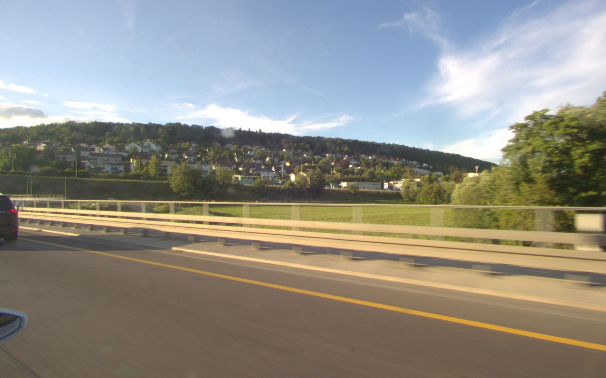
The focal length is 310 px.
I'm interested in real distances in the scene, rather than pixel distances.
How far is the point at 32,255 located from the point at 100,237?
132 inches

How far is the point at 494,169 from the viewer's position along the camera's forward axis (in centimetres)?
4071

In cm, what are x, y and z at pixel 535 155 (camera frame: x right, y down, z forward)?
(2596, -419, 3462)

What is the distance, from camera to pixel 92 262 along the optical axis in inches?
280

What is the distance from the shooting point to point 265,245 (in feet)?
29.0

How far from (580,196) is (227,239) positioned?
38.3m

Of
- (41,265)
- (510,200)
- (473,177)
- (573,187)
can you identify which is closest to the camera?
(41,265)

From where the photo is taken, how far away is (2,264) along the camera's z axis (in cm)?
688

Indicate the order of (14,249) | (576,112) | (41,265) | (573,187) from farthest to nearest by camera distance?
(576,112) → (573,187) → (14,249) → (41,265)

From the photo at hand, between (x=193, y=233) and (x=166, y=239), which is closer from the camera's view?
(x=193, y=233)

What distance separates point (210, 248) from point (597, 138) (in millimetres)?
44885

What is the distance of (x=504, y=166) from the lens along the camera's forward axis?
40.0 m

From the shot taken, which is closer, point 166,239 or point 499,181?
point 166,239

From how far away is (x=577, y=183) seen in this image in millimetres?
33769

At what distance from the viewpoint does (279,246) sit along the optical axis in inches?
346

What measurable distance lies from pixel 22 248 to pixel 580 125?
48395mm

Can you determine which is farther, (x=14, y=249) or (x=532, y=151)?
(x=532, y=151)

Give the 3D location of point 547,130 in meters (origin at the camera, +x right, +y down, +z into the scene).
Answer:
(27.34, -6.97, 34.68)

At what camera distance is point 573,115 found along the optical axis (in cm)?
3373

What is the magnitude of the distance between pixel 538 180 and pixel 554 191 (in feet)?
7.14

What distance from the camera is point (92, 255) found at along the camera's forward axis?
806 cm

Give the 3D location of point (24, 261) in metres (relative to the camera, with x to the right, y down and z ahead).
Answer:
(-6.39, 1.48, 7.10)

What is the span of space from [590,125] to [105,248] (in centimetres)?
4615
